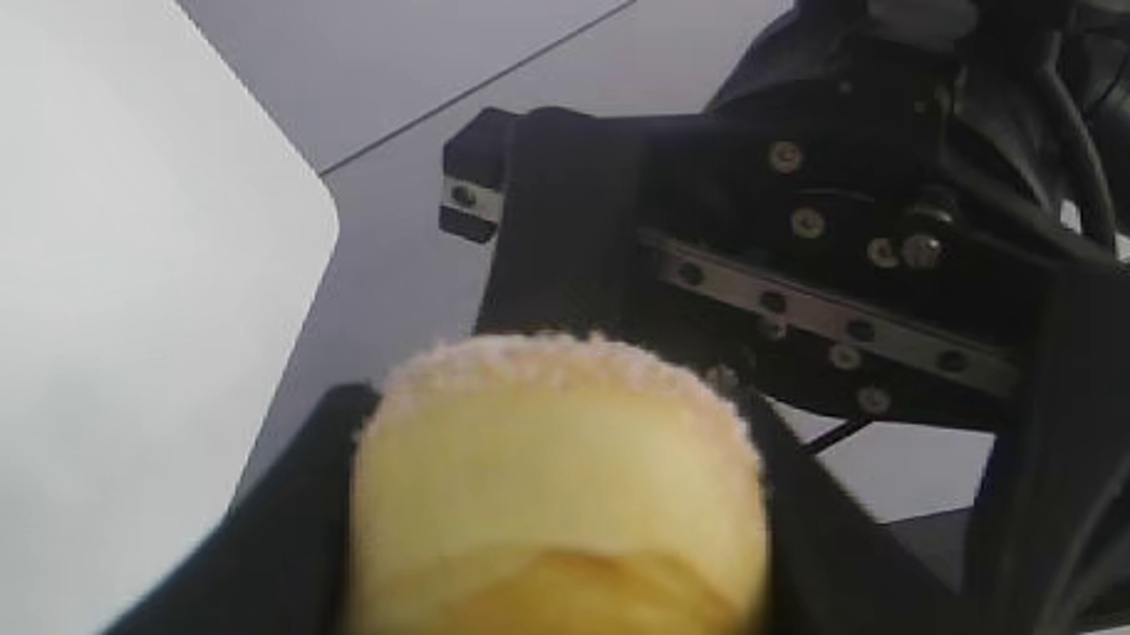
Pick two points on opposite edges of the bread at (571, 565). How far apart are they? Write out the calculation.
True span ≈ 2.9 cm
Edge pixels: (353, 565), (766, 565)
Span in the image = 766 - 353 = 413 px
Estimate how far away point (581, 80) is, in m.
0.918
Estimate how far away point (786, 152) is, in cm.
19.8
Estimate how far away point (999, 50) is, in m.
0.210
